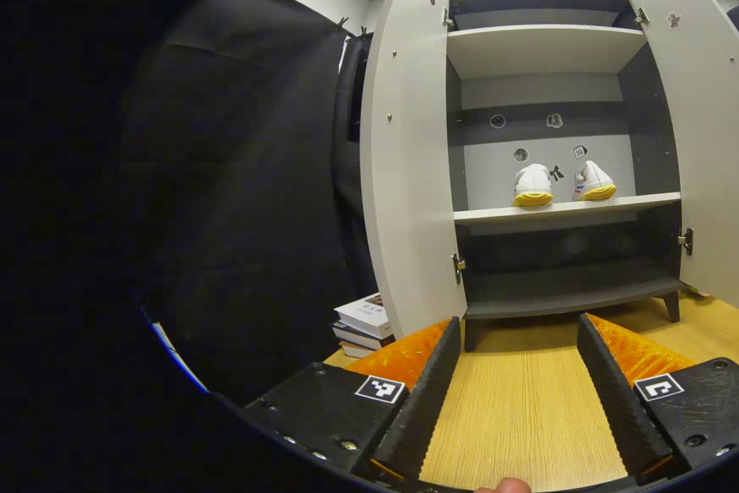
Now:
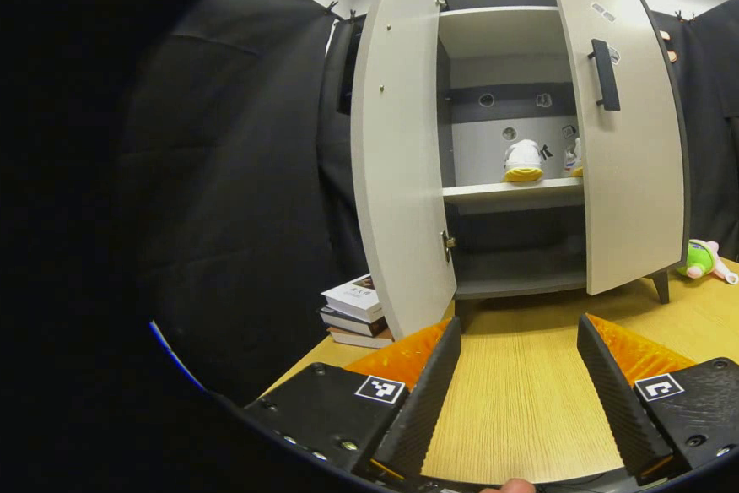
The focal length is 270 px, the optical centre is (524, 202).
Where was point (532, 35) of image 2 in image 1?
[541, 53]
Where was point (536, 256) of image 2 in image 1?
[548, 276]
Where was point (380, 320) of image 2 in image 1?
[390, 336]
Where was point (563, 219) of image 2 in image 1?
[573, 240]
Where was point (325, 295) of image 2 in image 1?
[337, 310]
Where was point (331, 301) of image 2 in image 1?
[344, 317]
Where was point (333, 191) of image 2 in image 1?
[348, 210]
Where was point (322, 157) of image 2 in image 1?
[336, 175]
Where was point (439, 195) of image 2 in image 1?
[450, 218]
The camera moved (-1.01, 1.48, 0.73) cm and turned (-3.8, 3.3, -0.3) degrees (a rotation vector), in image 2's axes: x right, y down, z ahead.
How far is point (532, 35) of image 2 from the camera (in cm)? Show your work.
Same point in image 1: (541, 53)
Lens distortion: too large to triangulate
Depth by eye ≈ 57.4 cm
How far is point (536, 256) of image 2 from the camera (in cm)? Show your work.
Same point in image 1: (548, 276)
Lens distortion: too large to triangulate
Depth by eye ≈ 68.3 cm
